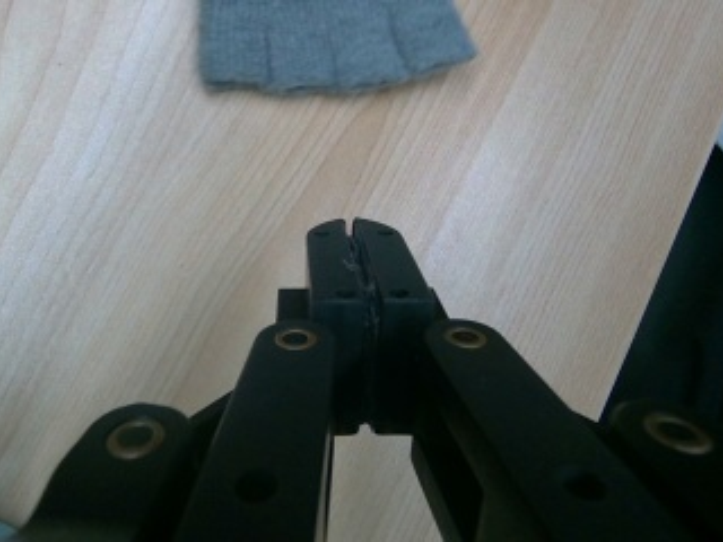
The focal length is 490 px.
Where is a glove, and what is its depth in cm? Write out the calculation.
Pixel: (281, 46)
Edges: (199, 46), (473, 46)
Size in the image = 473 - 199 = 274 px
Actual size ≈ 9.6 cm
Distance = focal length · actual size / size in the image = 490 · 9.6 / 274 = 17.2 cm
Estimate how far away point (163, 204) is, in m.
0.16
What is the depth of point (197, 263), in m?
0.16
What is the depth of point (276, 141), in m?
0.17
